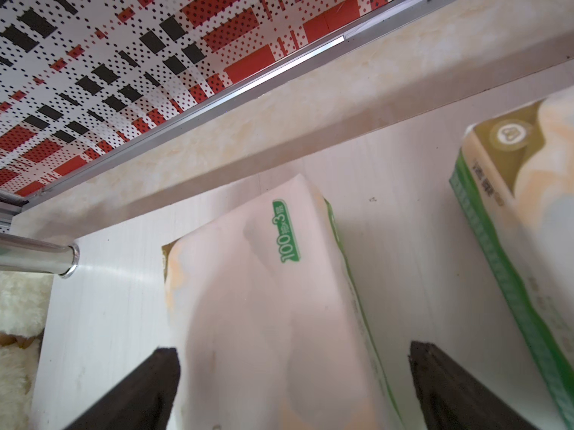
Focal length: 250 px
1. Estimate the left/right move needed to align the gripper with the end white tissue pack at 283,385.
3 mm to the left.
